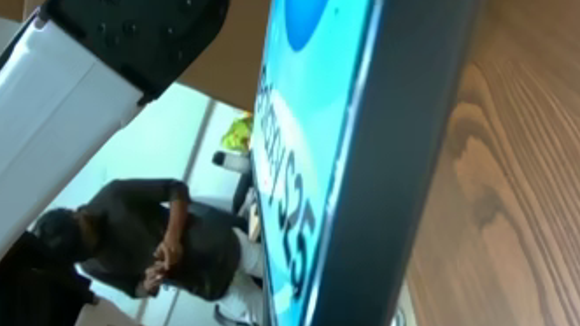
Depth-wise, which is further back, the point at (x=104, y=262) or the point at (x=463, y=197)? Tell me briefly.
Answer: Probably the point at (x=104, y=262).
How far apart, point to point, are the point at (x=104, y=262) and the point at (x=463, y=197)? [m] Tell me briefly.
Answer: The distance is about 1.75 metres.
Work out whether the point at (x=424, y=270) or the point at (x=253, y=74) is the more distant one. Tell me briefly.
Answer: the point at (x=253, y=74)
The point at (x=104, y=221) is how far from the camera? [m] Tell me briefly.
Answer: 2.13 metres, roughly.
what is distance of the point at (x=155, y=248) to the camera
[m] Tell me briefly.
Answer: 2.11 metres or so.
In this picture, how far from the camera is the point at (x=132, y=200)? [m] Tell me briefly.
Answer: I'd say 2.19 metres.
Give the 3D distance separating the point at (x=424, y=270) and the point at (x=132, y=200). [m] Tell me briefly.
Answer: ~1.71 metres
